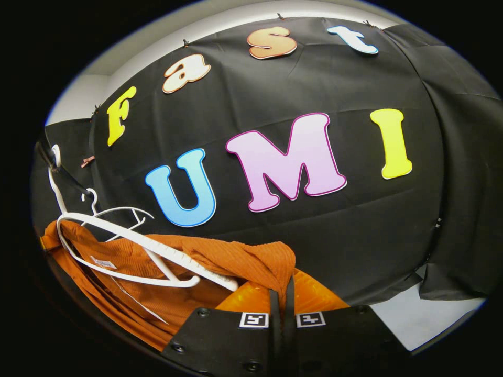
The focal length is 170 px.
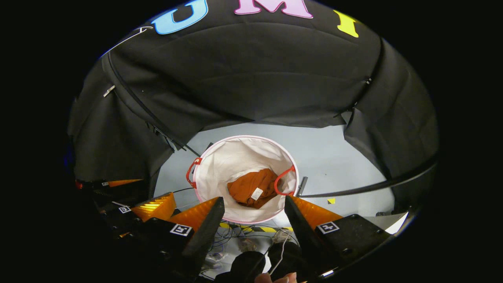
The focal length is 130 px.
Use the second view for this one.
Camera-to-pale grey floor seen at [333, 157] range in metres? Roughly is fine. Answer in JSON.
{"result_m": 0.98}

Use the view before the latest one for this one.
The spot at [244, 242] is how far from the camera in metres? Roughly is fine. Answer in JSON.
{"result_m": 0.61}

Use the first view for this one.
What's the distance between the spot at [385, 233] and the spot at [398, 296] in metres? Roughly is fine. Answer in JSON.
{"result_m": 0.85}

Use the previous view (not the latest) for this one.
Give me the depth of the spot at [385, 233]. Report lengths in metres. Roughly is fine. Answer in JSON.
{"result_m": 0.50}

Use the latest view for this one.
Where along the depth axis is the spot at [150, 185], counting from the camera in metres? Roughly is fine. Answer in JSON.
{"result_m": 0.93}

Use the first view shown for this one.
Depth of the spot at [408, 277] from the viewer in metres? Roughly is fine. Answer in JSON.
{"result_m": 0.62}

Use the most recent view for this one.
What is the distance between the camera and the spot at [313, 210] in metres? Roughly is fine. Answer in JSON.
{"result_m": 0.10}

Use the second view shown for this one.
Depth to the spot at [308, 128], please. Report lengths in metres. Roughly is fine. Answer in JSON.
{"result_m": 1.11}

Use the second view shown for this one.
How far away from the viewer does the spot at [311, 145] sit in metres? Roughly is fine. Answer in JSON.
{"result_m": 1.05}

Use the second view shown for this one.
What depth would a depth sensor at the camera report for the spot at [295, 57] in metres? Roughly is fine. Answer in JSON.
{"result_m": 0.46}

